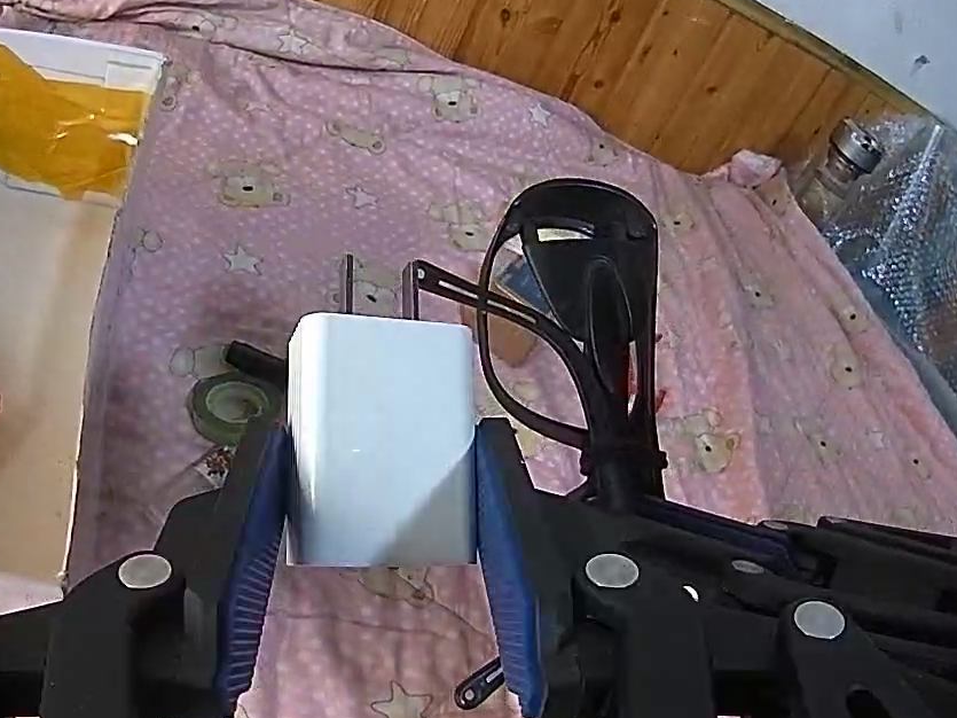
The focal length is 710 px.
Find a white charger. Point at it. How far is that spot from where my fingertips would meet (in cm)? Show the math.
Where the fingertips would meet: at (374, 437), depth ≈ 13.1 cm
White charger: at (378, 390), depth ≈ 11.3 cm
Ahead = object depth − fingertip depth = 11.3 − 13.1 = -1.8 cm
Right of the fingertips ≈ 0.1 cm
Down from the fingertips ≈ -1.3 cm
Total distance = √(ahead² + right² + down²) = √((-1.8)² + 0.1² + (-1.3)²) = 2.2 cm
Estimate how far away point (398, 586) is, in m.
0.327
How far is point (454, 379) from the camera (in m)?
0.116
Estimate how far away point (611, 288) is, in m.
0.172
